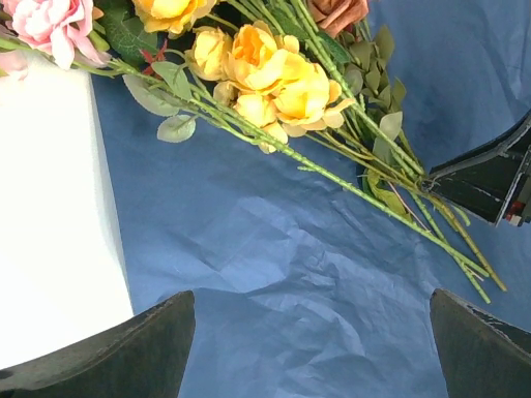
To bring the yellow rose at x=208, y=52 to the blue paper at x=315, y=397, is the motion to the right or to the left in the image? Right
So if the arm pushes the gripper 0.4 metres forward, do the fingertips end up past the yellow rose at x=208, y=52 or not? Yes
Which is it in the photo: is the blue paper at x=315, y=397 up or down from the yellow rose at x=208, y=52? Down
